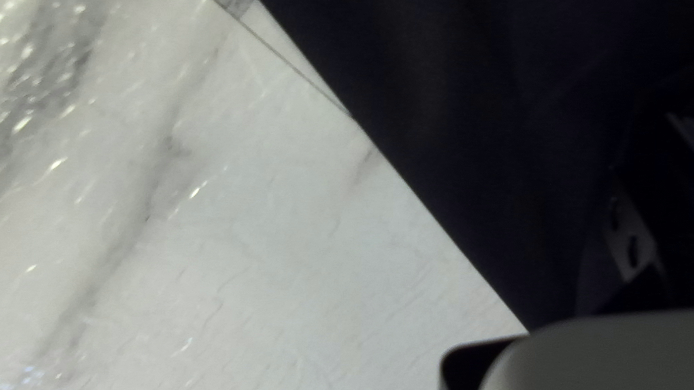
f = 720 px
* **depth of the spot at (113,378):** 9 inches
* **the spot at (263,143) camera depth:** 7 inches
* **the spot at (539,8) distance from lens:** 7 inches
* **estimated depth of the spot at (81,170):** 7 inches
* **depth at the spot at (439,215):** 8 inches
